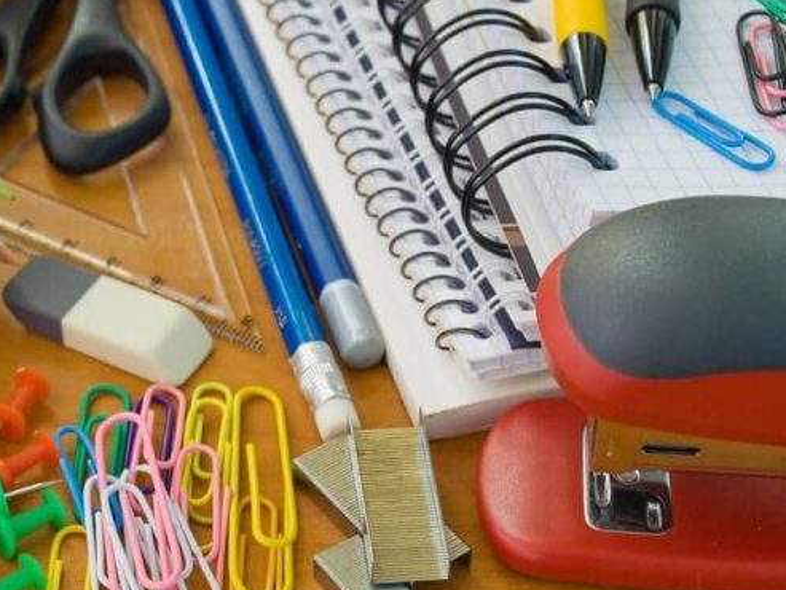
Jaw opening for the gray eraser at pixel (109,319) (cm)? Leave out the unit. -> 1.5
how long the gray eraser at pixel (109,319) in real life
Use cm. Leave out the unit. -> 4.0
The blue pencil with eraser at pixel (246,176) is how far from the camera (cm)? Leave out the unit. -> 45.7
